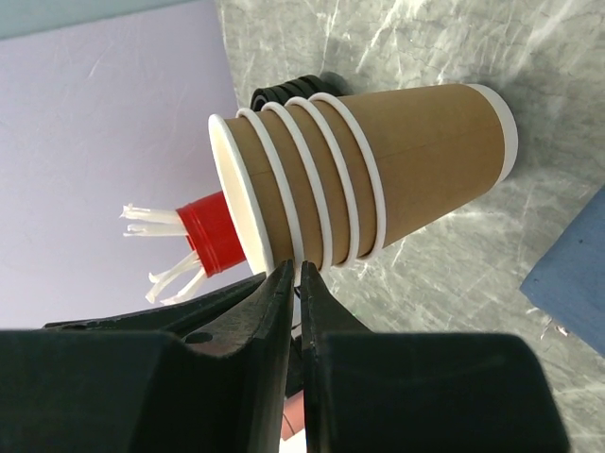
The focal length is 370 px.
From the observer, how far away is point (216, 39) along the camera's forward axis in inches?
21.67

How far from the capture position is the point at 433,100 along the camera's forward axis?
0.577ft

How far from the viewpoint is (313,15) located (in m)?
0.312

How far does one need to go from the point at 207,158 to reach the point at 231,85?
0.420ft

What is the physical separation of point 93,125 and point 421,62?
0.479m

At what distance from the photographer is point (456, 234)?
10.66 inches

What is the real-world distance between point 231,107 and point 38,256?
382 mm

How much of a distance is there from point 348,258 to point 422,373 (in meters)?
0.132

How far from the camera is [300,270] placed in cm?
15.2

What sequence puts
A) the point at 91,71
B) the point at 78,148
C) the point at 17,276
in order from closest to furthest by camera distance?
the point at 91,71
the point at 78,148
the point at 17,276

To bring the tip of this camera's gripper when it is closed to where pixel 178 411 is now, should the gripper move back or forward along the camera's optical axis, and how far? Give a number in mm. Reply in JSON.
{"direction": "back", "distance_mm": 108}

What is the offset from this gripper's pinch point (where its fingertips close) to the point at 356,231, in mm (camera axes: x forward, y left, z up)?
(4, -25, 15)

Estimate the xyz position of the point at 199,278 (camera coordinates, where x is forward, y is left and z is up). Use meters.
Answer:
(0.503, 0.149, -0.074)

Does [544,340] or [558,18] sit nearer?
[558,18]

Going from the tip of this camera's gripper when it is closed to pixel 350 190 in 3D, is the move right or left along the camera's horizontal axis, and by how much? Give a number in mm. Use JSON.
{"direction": "right", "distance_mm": 21}

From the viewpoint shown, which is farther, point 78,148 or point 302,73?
point 78,148

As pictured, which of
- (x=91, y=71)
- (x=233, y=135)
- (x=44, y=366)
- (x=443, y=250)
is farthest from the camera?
(x=91, y=71)

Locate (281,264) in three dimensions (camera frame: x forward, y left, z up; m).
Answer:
(0.141, 0.011, -0.015)

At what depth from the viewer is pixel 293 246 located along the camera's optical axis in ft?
0.476

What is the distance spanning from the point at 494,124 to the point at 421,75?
76 mm

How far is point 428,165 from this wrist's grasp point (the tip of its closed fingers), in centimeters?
7.4

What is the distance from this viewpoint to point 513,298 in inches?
9.74

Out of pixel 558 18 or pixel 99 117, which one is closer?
pixel 558 18

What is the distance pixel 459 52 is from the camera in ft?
0.678

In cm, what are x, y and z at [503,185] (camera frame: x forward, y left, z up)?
(21.8, -11.4, 2.3)

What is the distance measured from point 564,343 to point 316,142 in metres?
0.203

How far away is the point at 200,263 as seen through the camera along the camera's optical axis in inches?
19.11
